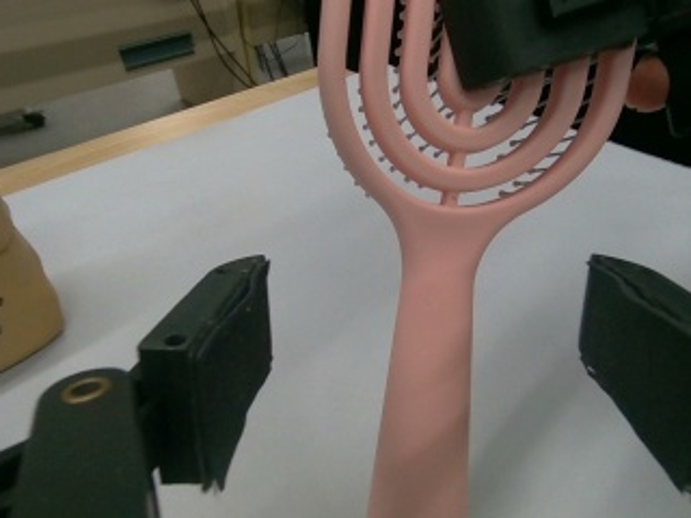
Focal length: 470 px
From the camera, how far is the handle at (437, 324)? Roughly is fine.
0.12 m

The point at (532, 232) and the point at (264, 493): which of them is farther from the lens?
the point at (532, 232)

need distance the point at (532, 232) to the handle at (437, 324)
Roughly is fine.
0.21 m

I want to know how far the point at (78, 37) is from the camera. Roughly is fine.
1.26 m

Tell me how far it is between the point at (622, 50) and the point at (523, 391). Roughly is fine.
0.16 m

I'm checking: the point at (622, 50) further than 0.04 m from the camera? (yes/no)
yes

